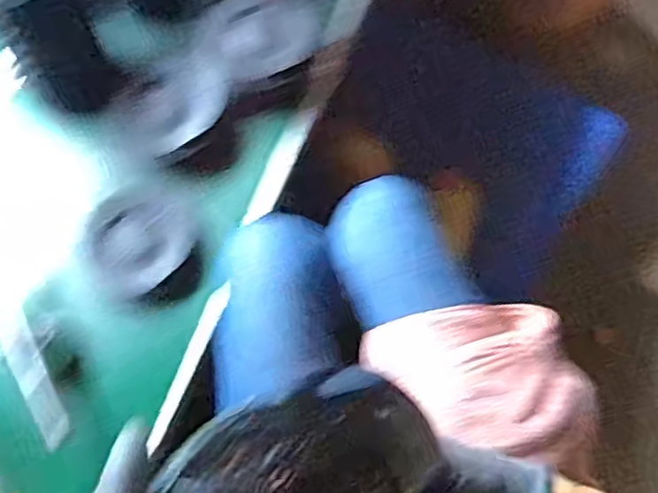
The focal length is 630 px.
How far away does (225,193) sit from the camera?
0.696 metres

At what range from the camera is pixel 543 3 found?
1526 mm

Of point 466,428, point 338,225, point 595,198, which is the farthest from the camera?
point 595,198

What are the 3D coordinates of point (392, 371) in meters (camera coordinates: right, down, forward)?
(0.057, 0.112, 0.564)

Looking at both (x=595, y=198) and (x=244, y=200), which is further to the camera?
(x=595, y=198)

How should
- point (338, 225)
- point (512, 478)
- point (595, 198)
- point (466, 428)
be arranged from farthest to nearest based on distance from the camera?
point (595, 198) > point (338, 225) > point (466, 428) > point (512, 478)

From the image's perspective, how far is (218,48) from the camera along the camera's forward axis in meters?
0.693

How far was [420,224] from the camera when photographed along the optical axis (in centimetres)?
63.4

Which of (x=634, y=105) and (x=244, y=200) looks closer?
(x=244, y=200)

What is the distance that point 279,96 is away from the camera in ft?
2.306

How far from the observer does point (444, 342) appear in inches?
21.61

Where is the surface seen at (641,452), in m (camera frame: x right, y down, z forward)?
(0.709, 0.468, 1.430)

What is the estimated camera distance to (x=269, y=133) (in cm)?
70.2

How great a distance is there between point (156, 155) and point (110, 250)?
0.113 meters

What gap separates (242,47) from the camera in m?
0.692

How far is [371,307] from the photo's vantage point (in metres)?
0.603

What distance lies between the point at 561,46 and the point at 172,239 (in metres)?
1.249

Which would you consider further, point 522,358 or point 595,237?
point 595,237

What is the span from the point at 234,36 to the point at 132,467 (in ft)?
1.759

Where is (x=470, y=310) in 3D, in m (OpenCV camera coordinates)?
(0.124, 0.057, 0.557)

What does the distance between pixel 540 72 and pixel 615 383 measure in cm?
78.4

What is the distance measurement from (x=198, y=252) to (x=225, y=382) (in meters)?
0.156

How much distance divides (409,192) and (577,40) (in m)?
1.145
